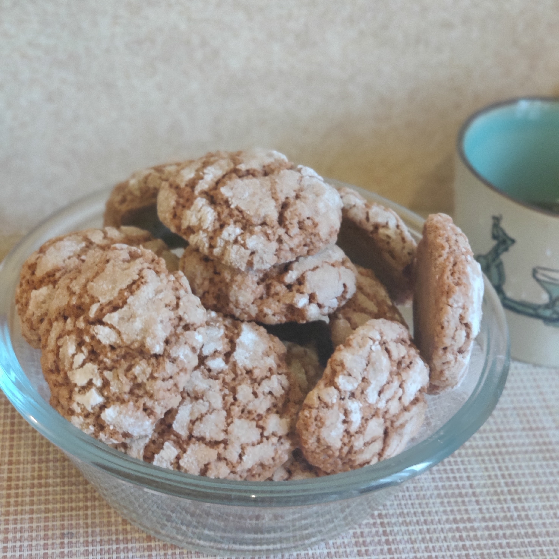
**Quick check: width of the crinkle cookie located at (121, 343)? Tell me briefly.**
About 6.3 cm across.

**Estimate depth: the crinkle cookie located at (121, 343). Tell me briefly.**
About 28.7 cm.

**Roughly how long would you say the stack of cookies located at (251, 320) is? Answer in a sentence.**
I make the stack of cookies located at (251, 320) about 15.2 cm.

